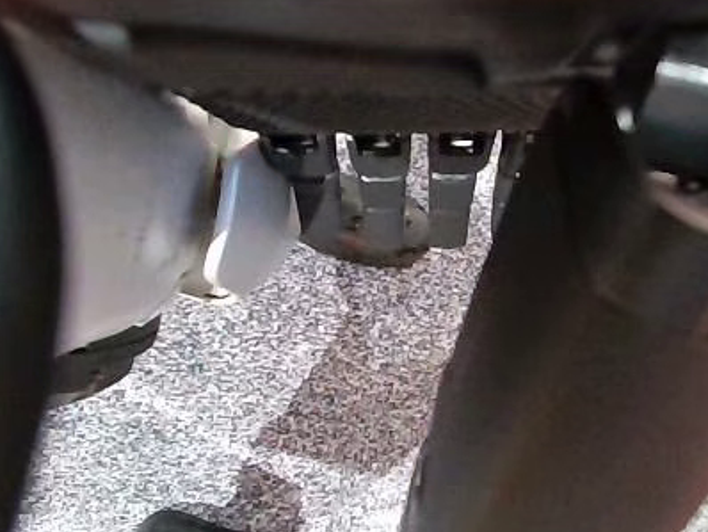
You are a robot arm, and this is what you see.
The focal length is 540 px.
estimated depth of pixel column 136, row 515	0.498 m
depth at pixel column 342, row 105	0.083 m
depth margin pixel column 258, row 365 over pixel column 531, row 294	0.422 m
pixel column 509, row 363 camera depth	0.072 m
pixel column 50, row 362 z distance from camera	0.072 m
